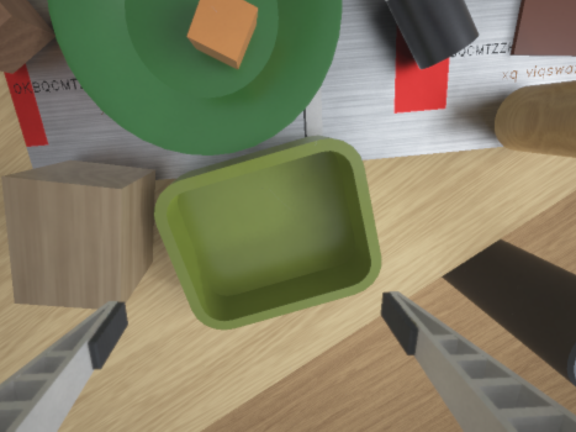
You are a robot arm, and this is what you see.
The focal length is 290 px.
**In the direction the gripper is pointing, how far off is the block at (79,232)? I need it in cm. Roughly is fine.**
6 centimetres or so.

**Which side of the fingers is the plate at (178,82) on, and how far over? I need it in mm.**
About 48 millimetres left.

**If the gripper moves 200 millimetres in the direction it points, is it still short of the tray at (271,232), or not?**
No.

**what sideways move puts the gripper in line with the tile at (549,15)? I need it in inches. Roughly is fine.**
Looks like 8 inches right.

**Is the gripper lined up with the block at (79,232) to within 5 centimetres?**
No.

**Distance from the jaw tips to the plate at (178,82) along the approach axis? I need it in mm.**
That'd be 118 millimetres.

